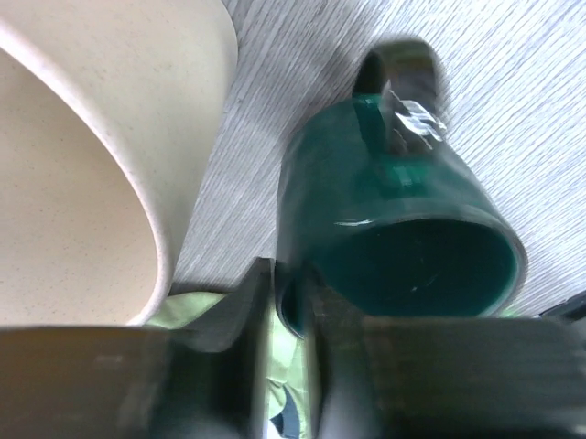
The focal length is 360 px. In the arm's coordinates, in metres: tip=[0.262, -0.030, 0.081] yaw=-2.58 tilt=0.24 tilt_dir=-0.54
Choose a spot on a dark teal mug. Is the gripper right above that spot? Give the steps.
Dark teal mug: at (385, 212)
Going straight down, the gripper lands at: (285, 265)
Offset right in the image ≈ 0.033 m
Offset up in the image ≈ 0.041 m
Image right, in the arm's axes = (cos(yaw), sin(yaw)) = (cos(-2.58), sin(-2.58)) = (-0.846, -0.533)
Image up, in the arm's axes = (-sin(yaw), cos(yaw)) = (0.533, -0.846)
Move = offset right * image right + offset up * image up = 0.033 * (-0.846, -0.533) + 0.041 * (0.533, -0.846) = (-0.006, -0.052) m
Goal = tip + move = (0.262, -0.030) + (-0.006, -0.052) = (0.256, -0.082) m
Length of the move = sqrt((-0.006)^2 + (-0.052)^2) = 0.052 m
Lined up (within 0.02 m)? 0.052 >= 0.02, so no
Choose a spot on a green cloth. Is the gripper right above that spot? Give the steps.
Green cloth: at (179, 310)
Going straight down, the gripper lands at: (285, 265)
Offset right in the image ≈ -0.083 m
Offset up in the image ≈ -0.102 m
Image right, in the arm's axes = (cos(yaw), sin(yaw)) = (cos(-2.58), sin(-2.58)) = (-0.846, -0.533)
Image up, in the arm's axes = (-sin(yaw), cos(yaw)) = (0.533, -0.846)
Move = offset right * image right + offset up * image up = -0.083 * (-0.846, -0.533) + (-0.102) * (0.533, -0.846) = (0.016, 0.131) m
Goal = tip + move = (0.262, -0.030) + (0.016, 0.131) = (0.278, 0.101) m
Length of the move = sqrt(0.016^2 + 0.131^2) = 0.132 m
Lined up (within 0.02 m)? 0.132 >= 0.02, so no
